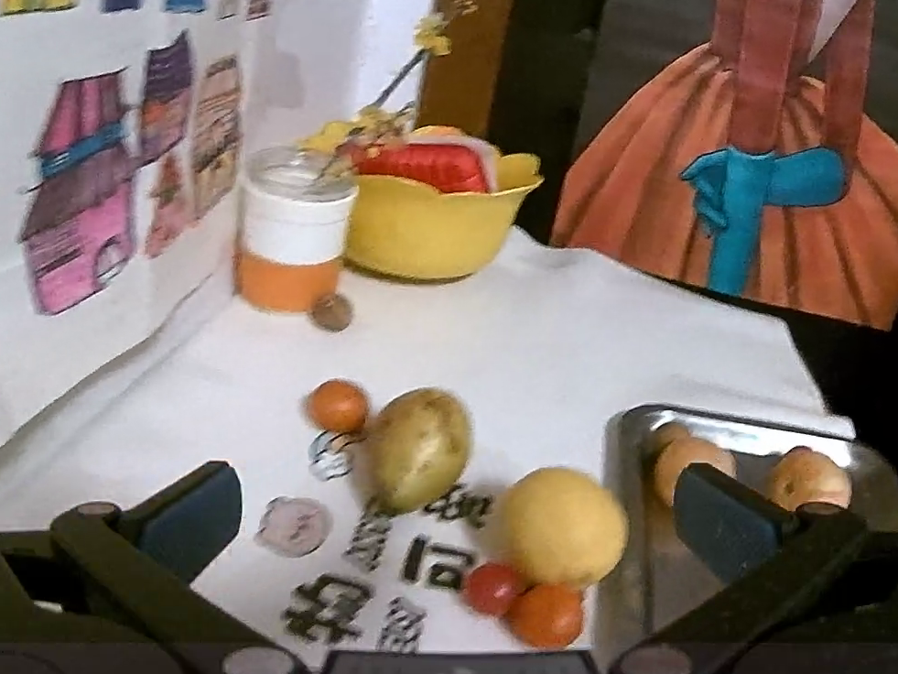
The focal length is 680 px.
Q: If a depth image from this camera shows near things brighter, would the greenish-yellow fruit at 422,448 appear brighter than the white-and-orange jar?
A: Yes.
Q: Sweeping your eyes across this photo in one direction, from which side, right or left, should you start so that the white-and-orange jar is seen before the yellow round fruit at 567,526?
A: Left.
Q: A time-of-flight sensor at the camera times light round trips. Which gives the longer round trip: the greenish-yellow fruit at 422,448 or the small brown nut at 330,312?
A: The small brown nut.
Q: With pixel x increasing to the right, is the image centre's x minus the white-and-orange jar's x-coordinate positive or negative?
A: Positive.
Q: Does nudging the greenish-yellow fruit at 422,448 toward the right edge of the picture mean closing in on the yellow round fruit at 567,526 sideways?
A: Yes.
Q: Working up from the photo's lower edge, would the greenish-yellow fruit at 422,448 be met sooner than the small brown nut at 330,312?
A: Yes.
